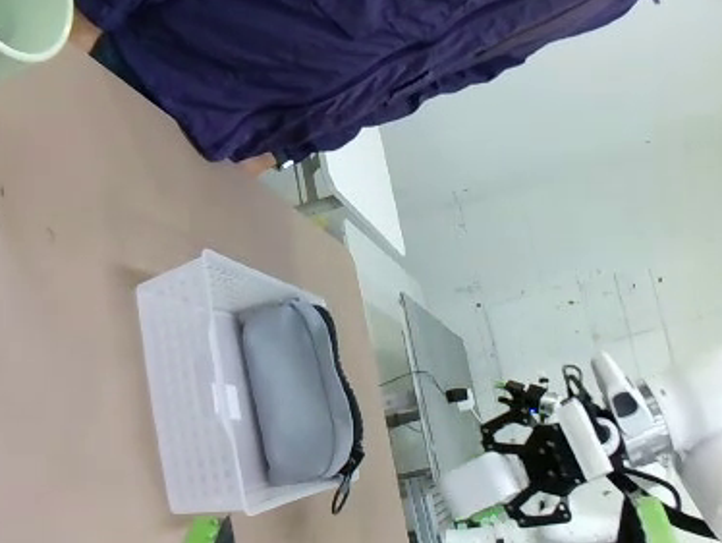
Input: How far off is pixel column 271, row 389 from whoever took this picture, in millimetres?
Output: 664 millimetres
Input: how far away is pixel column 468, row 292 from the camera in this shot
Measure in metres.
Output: 3.746 metres
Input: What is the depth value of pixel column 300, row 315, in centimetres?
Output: 72.8 centimetres
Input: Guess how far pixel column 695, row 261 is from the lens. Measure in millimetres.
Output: 3404 millimetres
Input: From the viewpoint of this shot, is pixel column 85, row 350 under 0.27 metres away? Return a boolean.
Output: false
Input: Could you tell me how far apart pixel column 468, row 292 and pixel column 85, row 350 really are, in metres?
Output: 3.351 metres
